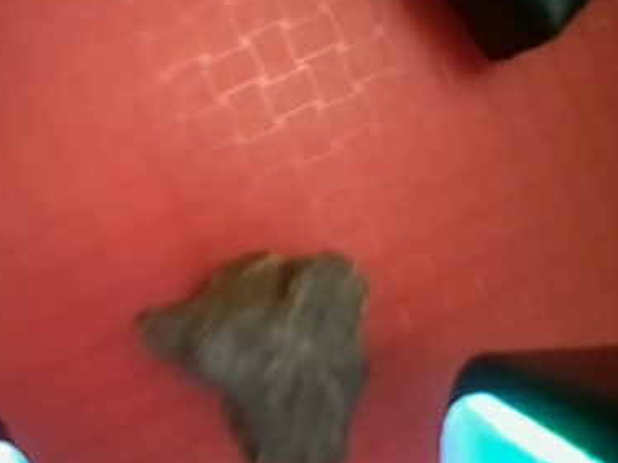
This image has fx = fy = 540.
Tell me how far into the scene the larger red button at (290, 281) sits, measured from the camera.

I can't find the larger red button in this picture.

Quick check: how far is the surface at (242, 386) from the surface at (25, 87)?

2.7 inches

Find the rock. Give the pixel, then the depth in inches.

(275, 355), 3.0 inches

